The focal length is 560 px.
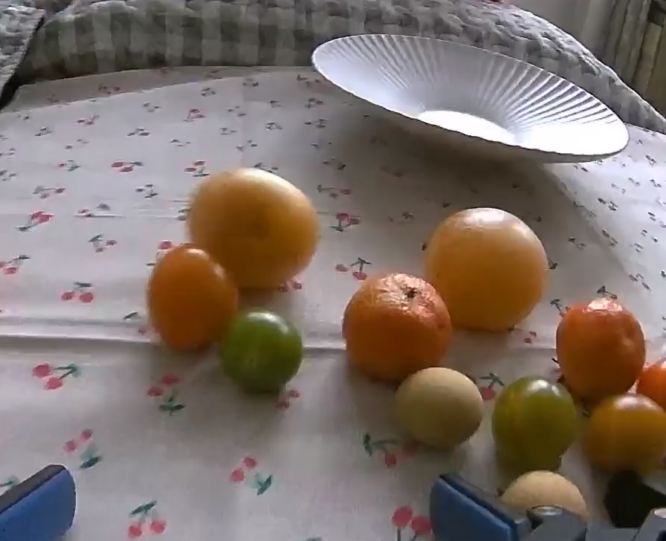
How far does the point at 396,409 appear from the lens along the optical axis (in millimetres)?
169

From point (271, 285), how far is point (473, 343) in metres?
0.082

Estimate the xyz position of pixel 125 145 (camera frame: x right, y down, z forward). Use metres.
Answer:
(-0.124, -0.079, 0.316)

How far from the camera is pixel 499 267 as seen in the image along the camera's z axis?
20.5 centimetres

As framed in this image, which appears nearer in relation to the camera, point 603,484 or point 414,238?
point 603,484

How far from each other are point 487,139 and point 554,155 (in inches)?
1.57

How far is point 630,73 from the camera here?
2145mm

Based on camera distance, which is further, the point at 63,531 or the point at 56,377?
the point at 56,377

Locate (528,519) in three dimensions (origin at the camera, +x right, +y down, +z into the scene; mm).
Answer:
(40, 47, 96)

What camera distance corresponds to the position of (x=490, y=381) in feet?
0.646

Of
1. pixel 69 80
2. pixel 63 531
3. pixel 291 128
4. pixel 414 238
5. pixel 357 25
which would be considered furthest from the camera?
pixel 357 25

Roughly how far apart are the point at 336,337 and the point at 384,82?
0.787 feet

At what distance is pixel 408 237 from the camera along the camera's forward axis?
266 mm

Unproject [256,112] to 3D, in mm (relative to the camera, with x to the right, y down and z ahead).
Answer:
(-50, -108, 365)

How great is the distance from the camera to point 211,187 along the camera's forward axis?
20.2cm

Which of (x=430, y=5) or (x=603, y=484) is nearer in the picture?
(x=603, y=484)

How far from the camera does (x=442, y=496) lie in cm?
12.9

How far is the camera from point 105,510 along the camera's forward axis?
13.6 cm

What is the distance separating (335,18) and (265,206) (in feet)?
1.011

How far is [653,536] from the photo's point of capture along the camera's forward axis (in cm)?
7.7

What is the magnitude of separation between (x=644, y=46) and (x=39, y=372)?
8.687 ft

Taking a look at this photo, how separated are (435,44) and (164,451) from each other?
15.27 inches

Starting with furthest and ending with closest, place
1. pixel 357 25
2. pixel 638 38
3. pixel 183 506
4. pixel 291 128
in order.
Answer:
pixel 638 38 > pixel 357 25 > pixel 291 128 > pixel 183 506
